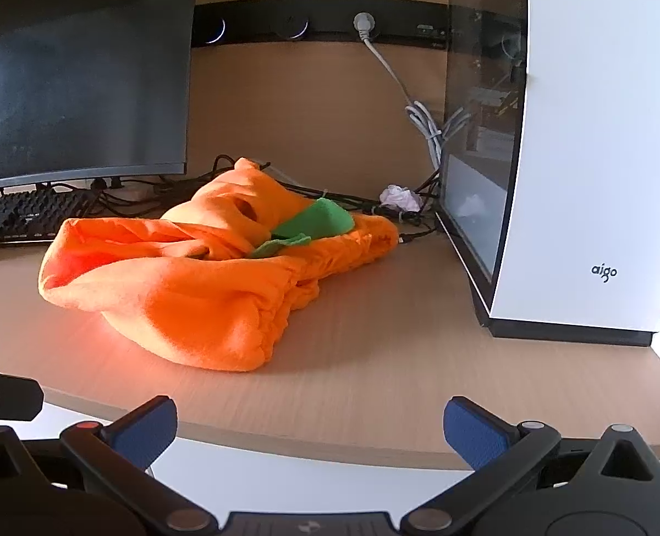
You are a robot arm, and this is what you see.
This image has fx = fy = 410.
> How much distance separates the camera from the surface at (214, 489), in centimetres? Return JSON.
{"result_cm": 25.2}
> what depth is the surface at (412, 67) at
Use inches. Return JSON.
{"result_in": 24.9}
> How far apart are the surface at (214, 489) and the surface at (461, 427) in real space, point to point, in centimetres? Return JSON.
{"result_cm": 21.2}
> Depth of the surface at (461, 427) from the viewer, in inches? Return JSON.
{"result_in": 4.5}
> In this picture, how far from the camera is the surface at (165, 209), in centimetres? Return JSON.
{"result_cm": 66.1}
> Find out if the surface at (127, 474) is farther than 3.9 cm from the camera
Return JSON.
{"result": true}
